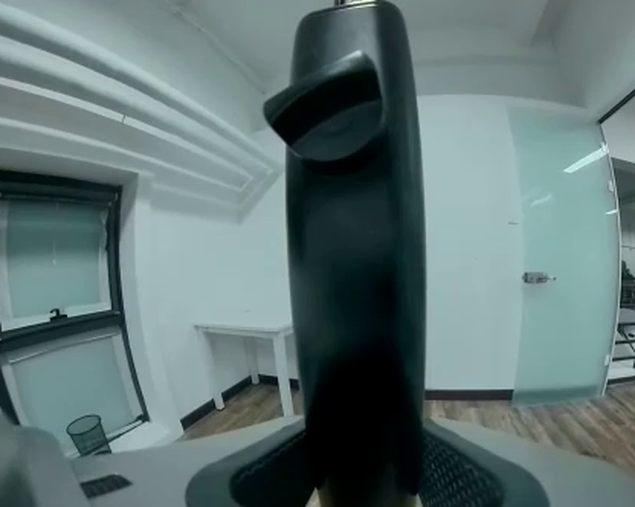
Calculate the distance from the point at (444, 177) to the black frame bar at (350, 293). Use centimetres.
191 centimeters

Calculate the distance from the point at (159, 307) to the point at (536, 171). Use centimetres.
296 centimeters

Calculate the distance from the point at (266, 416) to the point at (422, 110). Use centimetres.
286 centimeters

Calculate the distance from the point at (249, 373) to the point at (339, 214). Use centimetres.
262 centimeters

